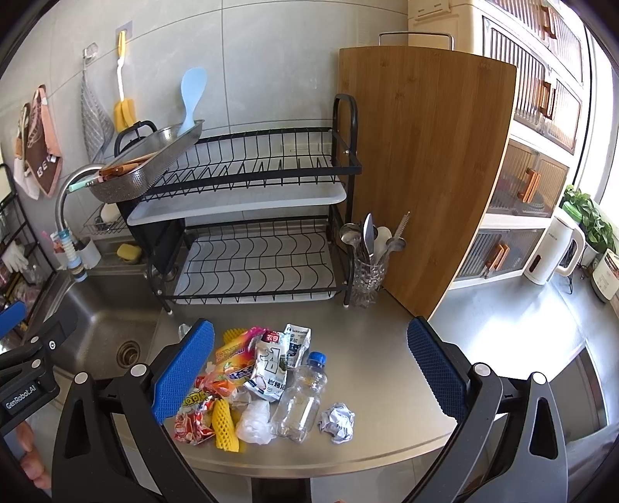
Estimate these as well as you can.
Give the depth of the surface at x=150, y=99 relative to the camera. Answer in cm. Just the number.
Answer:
37.3
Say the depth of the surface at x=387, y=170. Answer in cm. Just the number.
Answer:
39.6
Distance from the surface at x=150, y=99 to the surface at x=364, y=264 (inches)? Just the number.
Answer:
23.8
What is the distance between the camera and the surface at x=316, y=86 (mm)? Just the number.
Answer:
419
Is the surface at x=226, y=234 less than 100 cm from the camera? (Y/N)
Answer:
Y
